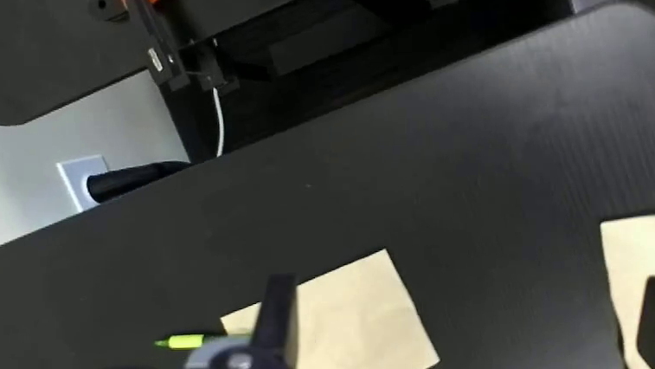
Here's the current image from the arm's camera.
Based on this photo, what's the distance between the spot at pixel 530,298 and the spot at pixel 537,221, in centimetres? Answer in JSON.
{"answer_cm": 6.5}
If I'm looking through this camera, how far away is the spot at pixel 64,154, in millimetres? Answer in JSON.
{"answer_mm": 1102}
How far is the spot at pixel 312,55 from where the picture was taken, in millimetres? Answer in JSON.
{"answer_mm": 1587}
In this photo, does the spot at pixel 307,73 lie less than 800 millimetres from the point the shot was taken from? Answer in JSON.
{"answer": false}
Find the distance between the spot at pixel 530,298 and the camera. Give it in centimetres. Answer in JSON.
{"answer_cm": 51.2}
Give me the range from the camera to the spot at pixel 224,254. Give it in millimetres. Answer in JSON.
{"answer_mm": 541}
